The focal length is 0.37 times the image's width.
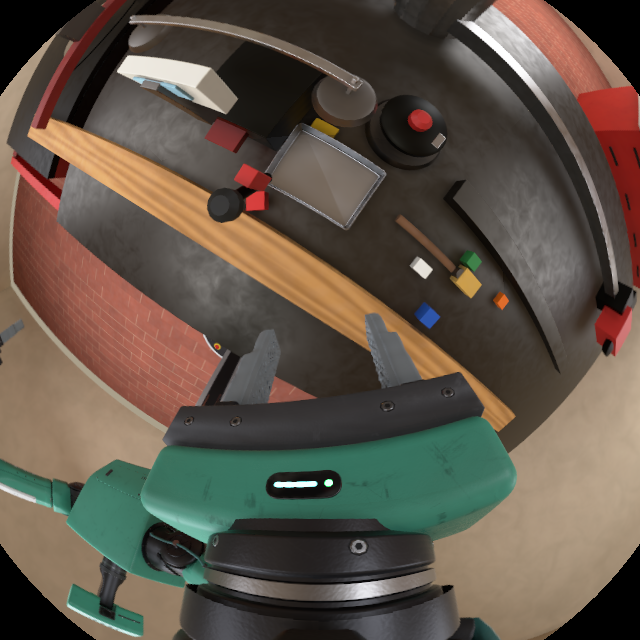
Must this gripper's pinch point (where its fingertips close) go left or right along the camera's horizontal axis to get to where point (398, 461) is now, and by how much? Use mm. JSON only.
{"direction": "right", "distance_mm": 19}

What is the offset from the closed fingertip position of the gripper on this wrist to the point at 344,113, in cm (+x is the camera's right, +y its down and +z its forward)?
(3.5, -31.1, 8.5)

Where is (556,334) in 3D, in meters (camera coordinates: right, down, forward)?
(1.098, 0.067, 0.696)

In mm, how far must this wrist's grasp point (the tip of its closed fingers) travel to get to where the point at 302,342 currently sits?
615

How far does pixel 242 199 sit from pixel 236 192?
1.6cm

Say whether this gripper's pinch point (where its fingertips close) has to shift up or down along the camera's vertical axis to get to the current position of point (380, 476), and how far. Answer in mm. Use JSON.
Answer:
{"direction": "down", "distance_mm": 28}

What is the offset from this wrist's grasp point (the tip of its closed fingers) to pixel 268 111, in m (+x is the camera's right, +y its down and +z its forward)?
(-0.104, -0.428, 0.169)

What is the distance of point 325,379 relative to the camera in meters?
0.843

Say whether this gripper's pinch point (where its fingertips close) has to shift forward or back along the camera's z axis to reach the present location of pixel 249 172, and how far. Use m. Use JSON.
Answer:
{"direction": "forward", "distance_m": 0.139}

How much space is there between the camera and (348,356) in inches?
31.38

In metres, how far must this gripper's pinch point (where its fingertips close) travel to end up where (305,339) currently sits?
0.608

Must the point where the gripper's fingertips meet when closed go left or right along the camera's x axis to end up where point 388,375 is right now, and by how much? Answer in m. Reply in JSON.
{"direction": "right", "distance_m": 0.030}

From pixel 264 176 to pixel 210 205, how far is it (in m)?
0.113

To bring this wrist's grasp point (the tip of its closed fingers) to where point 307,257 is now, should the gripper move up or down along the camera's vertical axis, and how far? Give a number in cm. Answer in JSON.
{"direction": "up", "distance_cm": 17.4}

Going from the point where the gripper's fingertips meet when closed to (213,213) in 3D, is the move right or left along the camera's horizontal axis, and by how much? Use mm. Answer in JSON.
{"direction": "left", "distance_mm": 159}

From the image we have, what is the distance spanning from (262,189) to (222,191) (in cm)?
11.7

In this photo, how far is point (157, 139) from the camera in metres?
0.461

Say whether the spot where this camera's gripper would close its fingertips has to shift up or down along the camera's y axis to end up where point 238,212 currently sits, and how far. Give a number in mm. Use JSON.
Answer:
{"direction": "up", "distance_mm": 173}

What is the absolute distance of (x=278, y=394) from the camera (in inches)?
79.06

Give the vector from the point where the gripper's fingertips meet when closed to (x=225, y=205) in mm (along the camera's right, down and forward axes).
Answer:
(-139, -177, 132)
